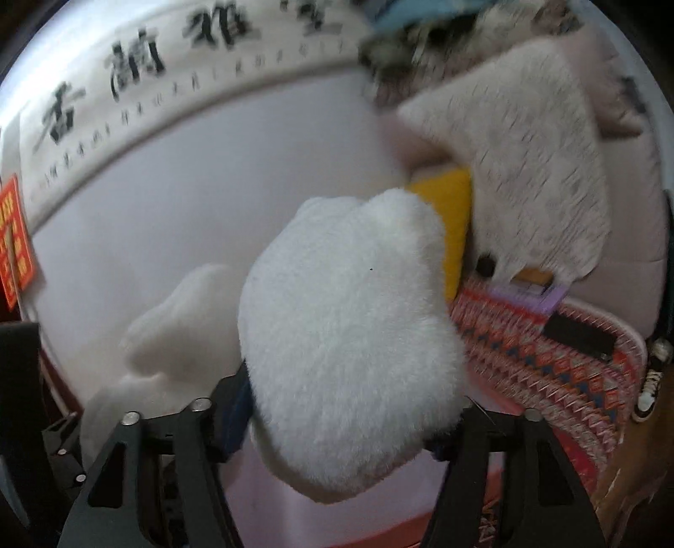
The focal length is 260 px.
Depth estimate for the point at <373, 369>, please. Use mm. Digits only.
73
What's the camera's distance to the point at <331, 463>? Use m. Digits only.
0.071
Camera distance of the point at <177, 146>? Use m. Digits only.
0.640
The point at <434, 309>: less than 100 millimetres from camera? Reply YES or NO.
YES
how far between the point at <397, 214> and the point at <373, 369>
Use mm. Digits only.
57
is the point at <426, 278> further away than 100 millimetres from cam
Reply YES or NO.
NO
